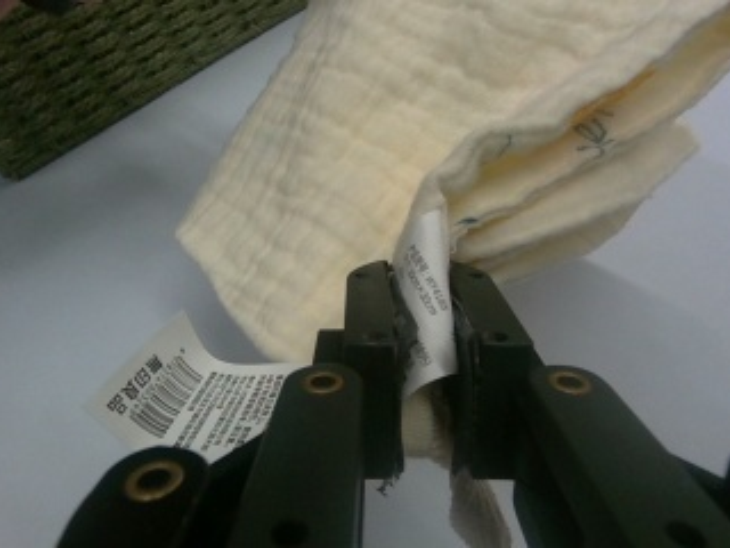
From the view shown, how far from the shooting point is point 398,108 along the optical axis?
16.9cm

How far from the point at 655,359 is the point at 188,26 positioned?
0.328 meters

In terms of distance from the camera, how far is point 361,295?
99mm

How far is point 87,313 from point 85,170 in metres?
0.111

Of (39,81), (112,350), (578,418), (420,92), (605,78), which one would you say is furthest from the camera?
(39,81)

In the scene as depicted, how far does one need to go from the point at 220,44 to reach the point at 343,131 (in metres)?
0.223

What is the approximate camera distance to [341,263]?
157mm

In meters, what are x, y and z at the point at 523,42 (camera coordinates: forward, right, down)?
(0.152, 0.049, -0.071)

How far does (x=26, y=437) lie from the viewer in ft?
0.675

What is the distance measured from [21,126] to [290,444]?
0.315m

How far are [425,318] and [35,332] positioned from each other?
8.75 inches

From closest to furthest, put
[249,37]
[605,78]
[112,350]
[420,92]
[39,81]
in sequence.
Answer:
[605,78]
[420,92]
[112,350]
[39,81]
[249,37]

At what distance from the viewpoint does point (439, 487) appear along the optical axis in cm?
17.4

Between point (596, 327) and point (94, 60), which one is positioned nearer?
point (596, 327)

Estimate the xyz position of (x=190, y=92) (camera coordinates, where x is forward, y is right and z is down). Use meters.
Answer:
(0.334, -0.117, -0.122)

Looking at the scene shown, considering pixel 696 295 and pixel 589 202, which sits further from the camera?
pixel 696 295

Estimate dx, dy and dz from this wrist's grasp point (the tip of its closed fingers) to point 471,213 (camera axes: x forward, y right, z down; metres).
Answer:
(0.012, 0.017, -0.024)

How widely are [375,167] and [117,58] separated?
0.753 feet

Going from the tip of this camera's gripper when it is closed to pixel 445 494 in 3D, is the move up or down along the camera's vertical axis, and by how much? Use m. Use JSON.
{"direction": "down", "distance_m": 0.069}

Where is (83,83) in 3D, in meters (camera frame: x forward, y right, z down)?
(0.298, -0.169, -0.115)

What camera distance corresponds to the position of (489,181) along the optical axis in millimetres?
128

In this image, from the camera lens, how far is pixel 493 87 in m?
0.156

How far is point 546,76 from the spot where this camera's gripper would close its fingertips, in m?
0.086

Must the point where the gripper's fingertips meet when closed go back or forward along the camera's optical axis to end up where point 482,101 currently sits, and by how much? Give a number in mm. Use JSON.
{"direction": "forward", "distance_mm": 45}

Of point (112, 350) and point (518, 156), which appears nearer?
point (518, 156)

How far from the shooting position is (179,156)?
0.972 ft

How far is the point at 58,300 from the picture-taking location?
24.5 cm
